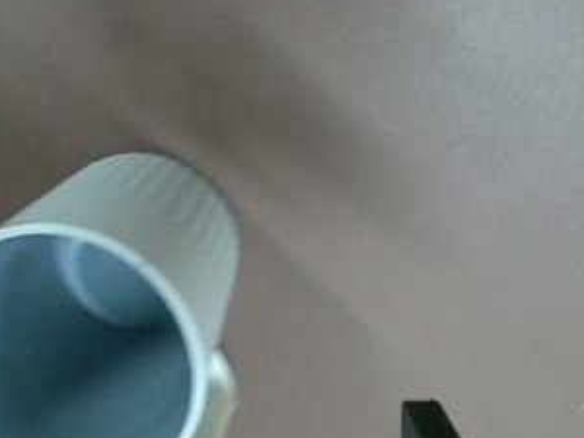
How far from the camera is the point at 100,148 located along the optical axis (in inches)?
11.01

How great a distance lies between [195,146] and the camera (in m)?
0.28

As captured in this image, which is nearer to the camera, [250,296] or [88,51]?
[88,51]

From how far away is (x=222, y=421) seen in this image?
0.31 meters

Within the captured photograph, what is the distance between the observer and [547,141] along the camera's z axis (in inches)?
10.48

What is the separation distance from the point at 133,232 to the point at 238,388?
0.405 ft

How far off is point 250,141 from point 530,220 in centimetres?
10.4

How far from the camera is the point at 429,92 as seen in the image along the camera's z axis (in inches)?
10.38

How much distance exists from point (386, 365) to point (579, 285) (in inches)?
3.00

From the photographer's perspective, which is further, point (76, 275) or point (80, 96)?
point (76, 275)

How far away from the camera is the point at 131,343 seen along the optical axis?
288 millimetres

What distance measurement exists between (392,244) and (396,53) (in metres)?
0.07

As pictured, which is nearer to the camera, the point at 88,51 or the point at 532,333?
the point at 88,51

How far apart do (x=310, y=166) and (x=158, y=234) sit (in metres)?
0.08

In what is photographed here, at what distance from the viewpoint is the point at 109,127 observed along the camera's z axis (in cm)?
27.6

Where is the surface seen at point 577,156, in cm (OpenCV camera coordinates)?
(9.8, -2.2, 26.7)

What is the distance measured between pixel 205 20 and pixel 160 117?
1.56 inches

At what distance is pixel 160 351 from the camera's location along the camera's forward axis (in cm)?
28.2

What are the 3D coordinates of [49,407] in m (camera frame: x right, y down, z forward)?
(-0.078, 0.060, 0.243)

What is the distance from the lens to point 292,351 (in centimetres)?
30.1

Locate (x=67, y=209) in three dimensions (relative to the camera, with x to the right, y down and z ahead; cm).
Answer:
(-6.5, -0.3, 21.4)
